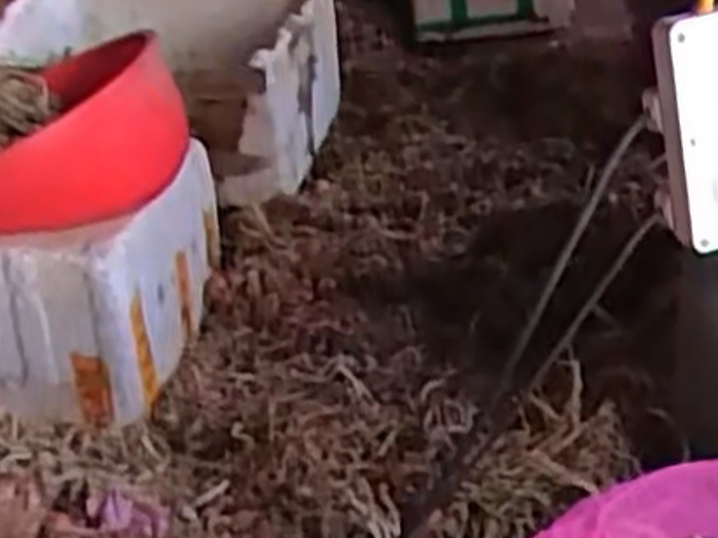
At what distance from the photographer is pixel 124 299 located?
1555 mm

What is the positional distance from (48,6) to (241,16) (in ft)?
1.435

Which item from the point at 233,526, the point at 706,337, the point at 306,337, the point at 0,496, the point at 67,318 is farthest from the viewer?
the point at 306,337

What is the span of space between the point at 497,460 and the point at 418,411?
0.290 meters

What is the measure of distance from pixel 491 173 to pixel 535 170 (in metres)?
0.098

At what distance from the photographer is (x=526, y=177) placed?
2.290 meters

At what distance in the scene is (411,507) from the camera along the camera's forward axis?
3.942 feet

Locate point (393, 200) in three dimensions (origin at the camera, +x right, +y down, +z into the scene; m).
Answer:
(0.068, -0.134, 2.202)

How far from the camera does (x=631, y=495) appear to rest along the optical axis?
64.1 centimetres

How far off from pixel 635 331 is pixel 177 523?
2.717 feet

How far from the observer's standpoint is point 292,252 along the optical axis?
6.489 feet

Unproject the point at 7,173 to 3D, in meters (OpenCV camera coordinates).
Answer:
(-0.472, -0.129, 1.557)

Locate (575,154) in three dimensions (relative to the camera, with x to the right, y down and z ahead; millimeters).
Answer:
(432, -228, 2245)

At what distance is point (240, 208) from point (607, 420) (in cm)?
100.4

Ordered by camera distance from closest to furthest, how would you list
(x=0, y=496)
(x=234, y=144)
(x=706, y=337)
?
(x=0, y=496) → (x=706, y=337) → (x=234, y=144)

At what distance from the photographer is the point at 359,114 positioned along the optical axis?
2.514 metres

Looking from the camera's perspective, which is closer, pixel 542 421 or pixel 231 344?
pixel 542 421

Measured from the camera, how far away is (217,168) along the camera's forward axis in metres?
2.101

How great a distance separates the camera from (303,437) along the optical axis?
53.22 inches

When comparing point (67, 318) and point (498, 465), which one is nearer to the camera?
point (498, 465)

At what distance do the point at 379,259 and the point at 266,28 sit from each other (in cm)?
50.5

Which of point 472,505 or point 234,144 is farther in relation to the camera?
point 234,144

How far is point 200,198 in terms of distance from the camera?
180.5 centimetres
